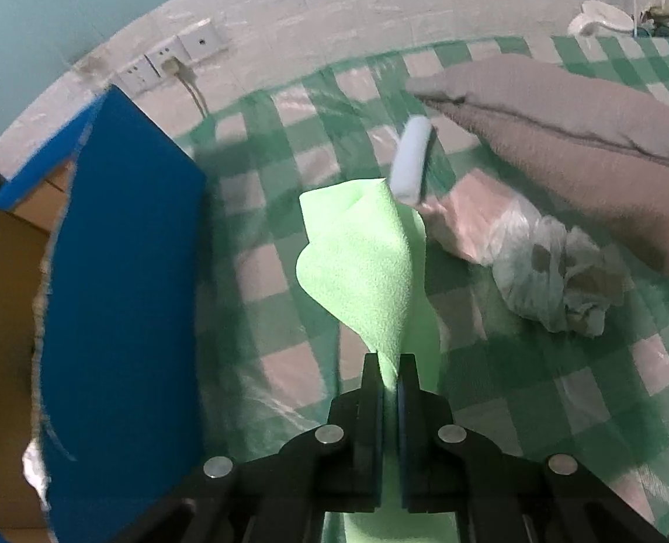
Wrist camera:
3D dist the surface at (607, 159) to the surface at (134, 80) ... 86.8 centimetres
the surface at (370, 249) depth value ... 12.3 centimetres
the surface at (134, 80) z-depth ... 63.4 centimetres
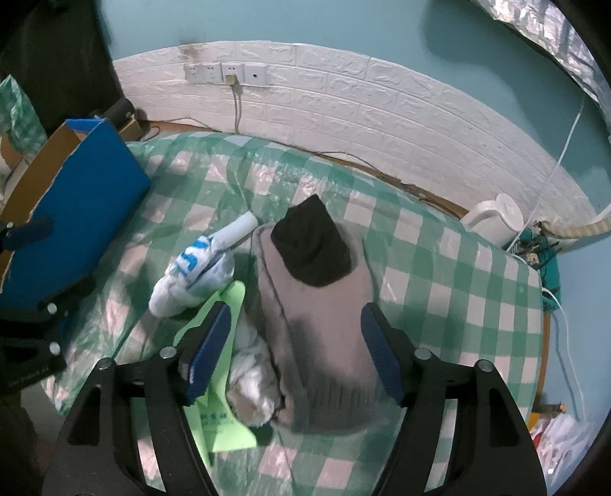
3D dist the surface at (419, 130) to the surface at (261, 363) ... 67.2 centimetres
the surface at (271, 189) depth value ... 26.2 centimetres
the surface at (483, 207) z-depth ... 45.0 centimetres
